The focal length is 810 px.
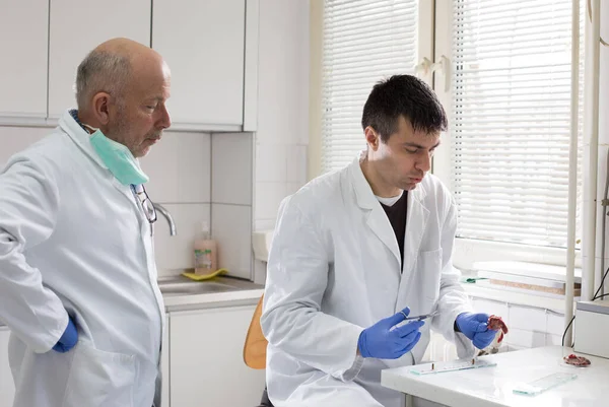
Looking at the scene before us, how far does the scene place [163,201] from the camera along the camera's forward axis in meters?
3.64

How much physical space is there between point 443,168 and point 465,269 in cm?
39

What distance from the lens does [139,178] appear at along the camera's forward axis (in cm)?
191

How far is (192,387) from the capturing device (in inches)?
125

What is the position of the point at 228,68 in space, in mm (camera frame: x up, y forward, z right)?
(570, 3428, -319)

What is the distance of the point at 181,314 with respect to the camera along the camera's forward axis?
3.12m

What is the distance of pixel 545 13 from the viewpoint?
2.72 meters

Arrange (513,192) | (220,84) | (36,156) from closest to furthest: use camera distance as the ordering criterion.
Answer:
(36,156) < (513,192) < (220,84)

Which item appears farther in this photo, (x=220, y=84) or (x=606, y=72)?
(x=220, y=84)

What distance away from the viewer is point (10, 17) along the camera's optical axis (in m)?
2.89

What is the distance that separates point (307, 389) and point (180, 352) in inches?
46.6

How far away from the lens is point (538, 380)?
1879 millimetres

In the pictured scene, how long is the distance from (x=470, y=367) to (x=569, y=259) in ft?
2.03

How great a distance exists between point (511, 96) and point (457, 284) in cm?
83

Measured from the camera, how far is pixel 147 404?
1938 millimetres

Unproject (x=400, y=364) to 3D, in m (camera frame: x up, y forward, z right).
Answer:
(-0.43, 2.16, 0.25)

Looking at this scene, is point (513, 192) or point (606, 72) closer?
point (606, 72)

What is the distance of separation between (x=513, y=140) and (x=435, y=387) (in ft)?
4.22

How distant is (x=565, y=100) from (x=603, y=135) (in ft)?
1.13

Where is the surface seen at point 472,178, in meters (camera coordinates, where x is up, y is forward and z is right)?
(0.09, 2.97, 0.61)

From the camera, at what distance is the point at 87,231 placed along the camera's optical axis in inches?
71.1

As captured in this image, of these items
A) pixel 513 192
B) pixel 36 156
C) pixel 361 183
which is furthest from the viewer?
pixel 513 192

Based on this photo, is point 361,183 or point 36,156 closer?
point 36,156
